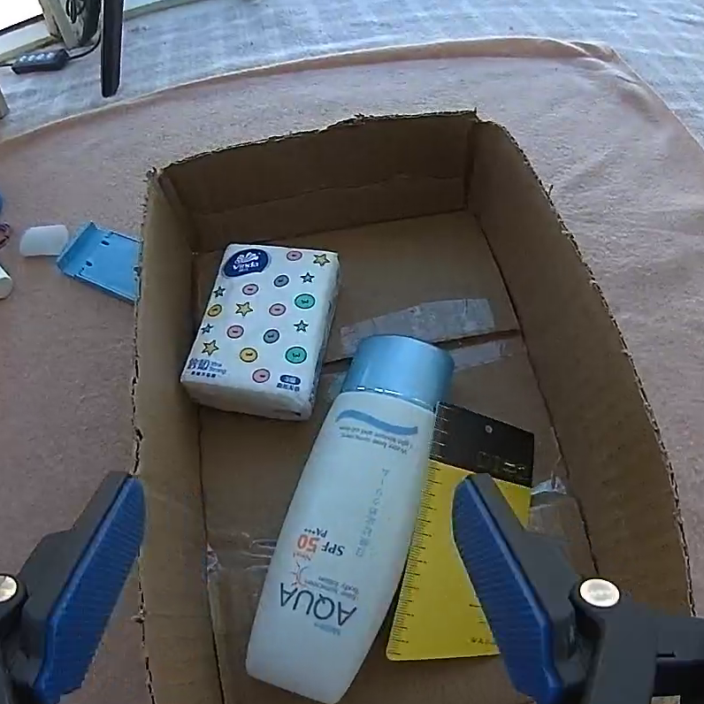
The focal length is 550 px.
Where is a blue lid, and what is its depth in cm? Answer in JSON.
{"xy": [394, 365], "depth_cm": 21.4}
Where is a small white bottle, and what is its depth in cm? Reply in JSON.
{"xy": [345, 537], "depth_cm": 17.8}
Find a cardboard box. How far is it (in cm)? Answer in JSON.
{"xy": [443, 225], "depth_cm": 27.9}
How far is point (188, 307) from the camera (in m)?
0.26
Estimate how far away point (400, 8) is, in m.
0.43
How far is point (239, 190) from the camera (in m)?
0.26
